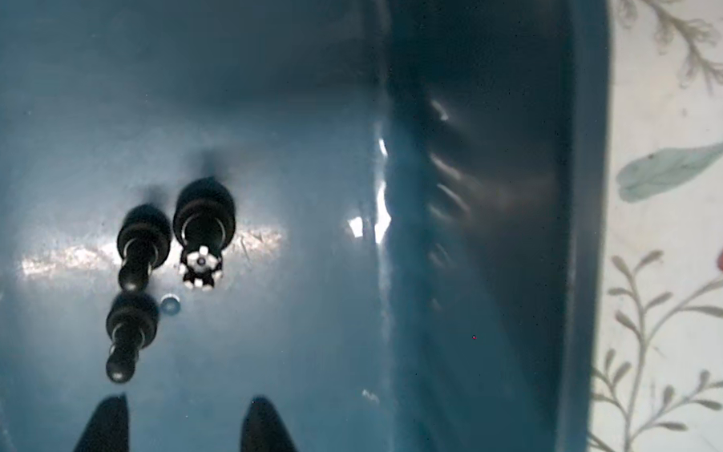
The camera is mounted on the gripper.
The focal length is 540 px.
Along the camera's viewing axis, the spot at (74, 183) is 0.140 meters out.
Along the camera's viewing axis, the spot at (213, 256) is 0.135 meters out.
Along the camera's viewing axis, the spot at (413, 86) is 0.142 meters out.
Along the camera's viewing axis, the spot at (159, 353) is 0.169 meters out.
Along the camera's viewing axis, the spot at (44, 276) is 0.150 meters out.
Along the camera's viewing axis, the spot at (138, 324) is 0.155 meters out.
